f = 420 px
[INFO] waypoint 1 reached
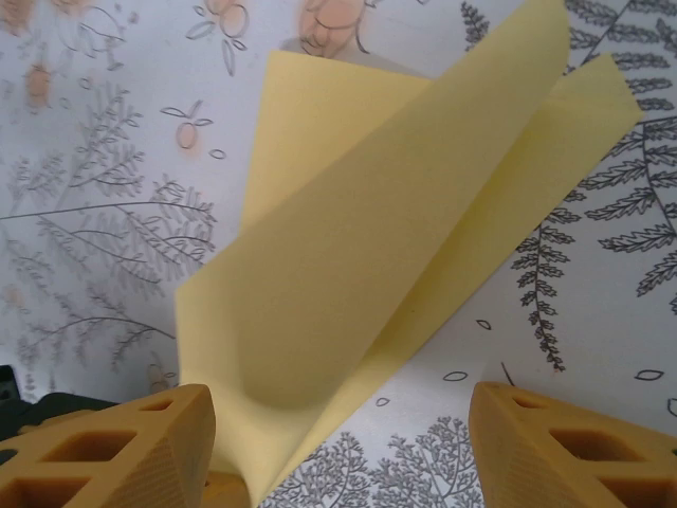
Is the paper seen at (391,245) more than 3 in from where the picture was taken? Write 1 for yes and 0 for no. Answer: 1
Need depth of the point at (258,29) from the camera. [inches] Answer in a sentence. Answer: Looking through the camera, the point at (258,29) is about 4.4 in away.
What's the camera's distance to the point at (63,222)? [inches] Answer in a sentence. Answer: The point at (63,222) appears at a camera distance of 6.8 in.
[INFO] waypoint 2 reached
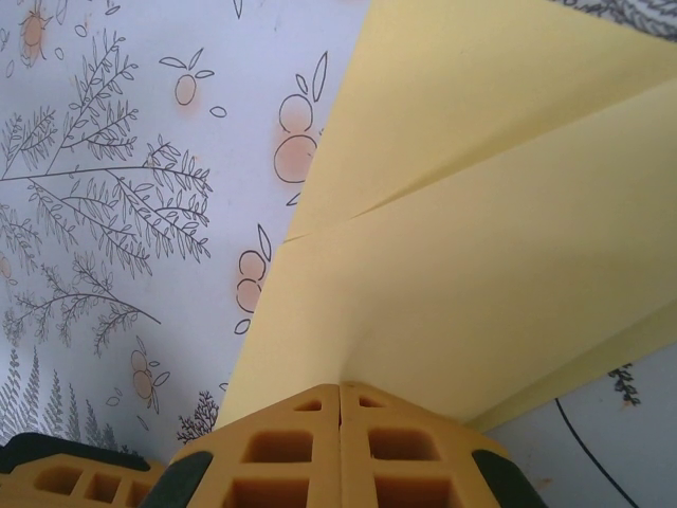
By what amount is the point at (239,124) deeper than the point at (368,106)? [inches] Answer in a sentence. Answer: Along the optical axis, the point at (239,124) lies beyond the point at (368,106) by 0.8 in.
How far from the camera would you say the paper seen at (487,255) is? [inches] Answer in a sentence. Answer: The distance from the camera to the paper seen at (487,255) comes out to 2.8 in.
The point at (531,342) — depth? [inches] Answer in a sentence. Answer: From where the picture was taken, the point at (531,342) is about 2.7 in away.
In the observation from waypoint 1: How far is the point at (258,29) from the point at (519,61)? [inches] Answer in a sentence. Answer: A string stretched from the point at (258,29) to the point at (519,61) would measure 2.8 in.
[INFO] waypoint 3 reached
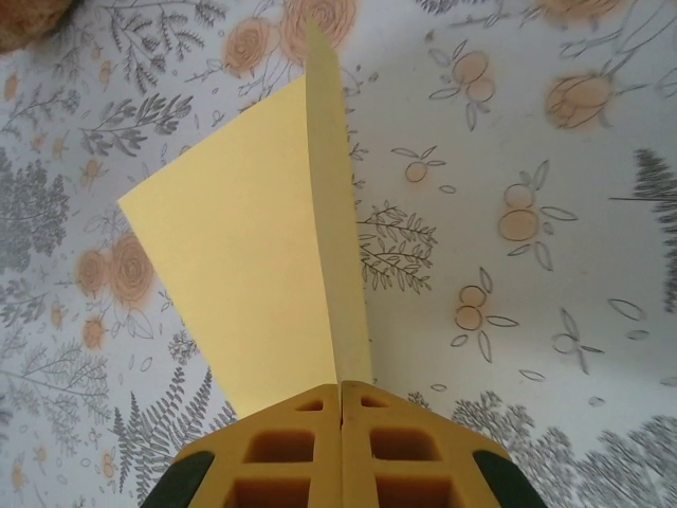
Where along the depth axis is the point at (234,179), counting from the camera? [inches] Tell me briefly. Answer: The depth at the point at (234,179) is 4.6 in.
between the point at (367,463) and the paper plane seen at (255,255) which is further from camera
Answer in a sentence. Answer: Between the point at (367,463) and the paper plane seen at (255,255), the object deeper in the scene is the paper plane seen at (255,255).
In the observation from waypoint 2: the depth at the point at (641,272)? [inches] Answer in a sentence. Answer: The point at (641,272) appears at a camera distance of 2.4 in.
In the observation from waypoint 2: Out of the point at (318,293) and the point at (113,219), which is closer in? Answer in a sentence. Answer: In the depth comparison of the point at (318,293) and the point at (113,219), the closer one is the point at (318,293).
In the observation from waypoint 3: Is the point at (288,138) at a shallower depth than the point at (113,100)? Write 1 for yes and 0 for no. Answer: 1
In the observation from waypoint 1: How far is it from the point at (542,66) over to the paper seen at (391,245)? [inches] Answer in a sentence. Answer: As the crow flies, the point at (542,66) to the paper seen at (391,245) is 1.8 in.
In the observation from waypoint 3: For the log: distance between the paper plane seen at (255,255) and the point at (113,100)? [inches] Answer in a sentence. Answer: The distance from the paper plane seen at (255,255) to the point at (113,100) is 8.3 in.
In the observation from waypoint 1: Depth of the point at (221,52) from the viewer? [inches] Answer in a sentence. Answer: Looking through the camera, the point at (221,52) is about 4.7 in away.
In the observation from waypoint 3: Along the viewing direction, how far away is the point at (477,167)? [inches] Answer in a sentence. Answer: The point at (477,167) has a depth from the camera of 5.9 in.
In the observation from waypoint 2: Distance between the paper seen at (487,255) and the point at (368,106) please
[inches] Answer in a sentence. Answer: The point at (368,106) lies at a distance from the paper seen at (487,255) of about 1.5 in.
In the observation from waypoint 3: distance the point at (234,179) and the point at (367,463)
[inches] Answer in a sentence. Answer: As the crow flies, the point at (234,179) to the point at (367,463) is 3.3 in.
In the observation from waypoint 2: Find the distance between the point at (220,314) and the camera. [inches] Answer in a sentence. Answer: The camera sees the point at (220,314) at a depth of 4.5 in.
